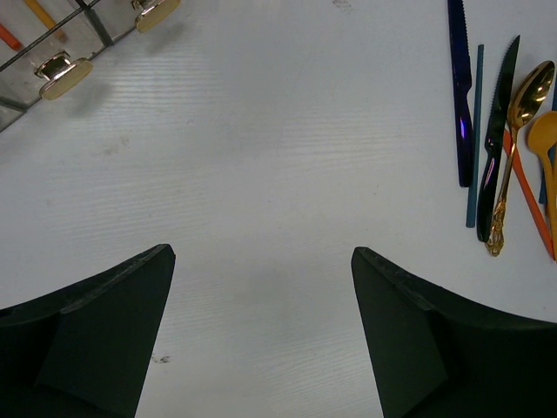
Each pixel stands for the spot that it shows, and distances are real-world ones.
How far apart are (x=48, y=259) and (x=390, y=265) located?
0.268m

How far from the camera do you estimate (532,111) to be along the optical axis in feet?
1.119

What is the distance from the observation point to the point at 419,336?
0.082 metres

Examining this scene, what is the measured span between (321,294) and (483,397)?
0.272m

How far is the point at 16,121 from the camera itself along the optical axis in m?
0.250

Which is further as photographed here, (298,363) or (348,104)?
(298,363)

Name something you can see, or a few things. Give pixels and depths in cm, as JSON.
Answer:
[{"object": "gold spoon", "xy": [519, 122], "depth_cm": 34.8}, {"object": "black knife", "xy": [496, 139], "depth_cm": 35.3}, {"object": "dark blue knife", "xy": [459, 87], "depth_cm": 33.5}]

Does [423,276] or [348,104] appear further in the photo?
[423,276]

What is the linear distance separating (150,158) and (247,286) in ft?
0.454

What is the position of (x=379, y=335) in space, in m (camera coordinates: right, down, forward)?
(0.035, 0.041, 0.113)

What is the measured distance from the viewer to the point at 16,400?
2.53 inches

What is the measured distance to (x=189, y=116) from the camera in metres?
0.280

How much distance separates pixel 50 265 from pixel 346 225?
25.7 centimetres

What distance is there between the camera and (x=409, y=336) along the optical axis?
0.290 ft

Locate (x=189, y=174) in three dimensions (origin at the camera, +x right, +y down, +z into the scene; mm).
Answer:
(-72, -33, 286)

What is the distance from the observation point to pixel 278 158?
303 mm

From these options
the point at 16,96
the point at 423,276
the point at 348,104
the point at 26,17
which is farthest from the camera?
the point at 423,276

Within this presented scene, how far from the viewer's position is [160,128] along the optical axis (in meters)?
0.276
